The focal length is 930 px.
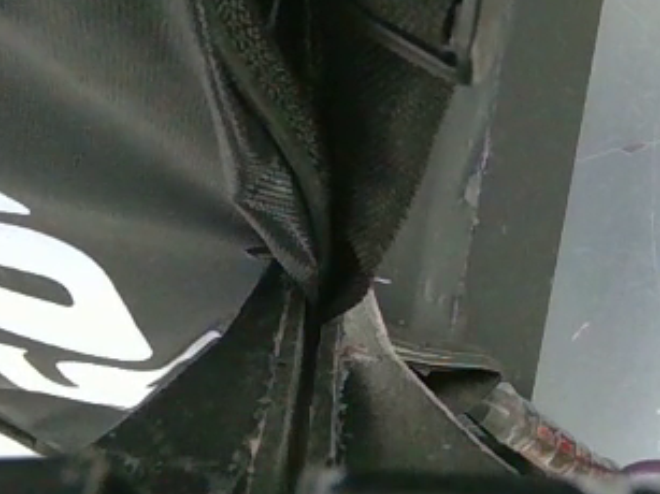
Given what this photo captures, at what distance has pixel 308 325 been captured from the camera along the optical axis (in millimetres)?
115

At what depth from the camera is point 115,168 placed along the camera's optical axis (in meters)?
0.14

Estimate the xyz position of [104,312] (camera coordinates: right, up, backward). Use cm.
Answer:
(-4.5, -1.3, -19.0)

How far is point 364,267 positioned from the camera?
0.381 ft

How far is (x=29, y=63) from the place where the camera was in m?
0.13

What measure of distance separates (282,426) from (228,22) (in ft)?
0.13

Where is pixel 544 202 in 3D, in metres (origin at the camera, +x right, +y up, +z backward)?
(0.113, 0.024, -0.485)

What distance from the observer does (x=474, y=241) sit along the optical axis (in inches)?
17.98

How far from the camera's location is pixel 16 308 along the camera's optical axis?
0.21 meters

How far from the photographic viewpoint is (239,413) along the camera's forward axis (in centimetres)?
8.9

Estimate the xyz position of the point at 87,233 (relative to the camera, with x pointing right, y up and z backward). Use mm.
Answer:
(-43, 3, -166)

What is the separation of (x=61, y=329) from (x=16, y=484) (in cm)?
18.1

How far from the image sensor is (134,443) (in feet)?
0.27

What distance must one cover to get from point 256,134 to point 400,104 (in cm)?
1.7

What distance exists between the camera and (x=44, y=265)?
0.611 ft

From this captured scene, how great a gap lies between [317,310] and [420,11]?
4.3 centimetres
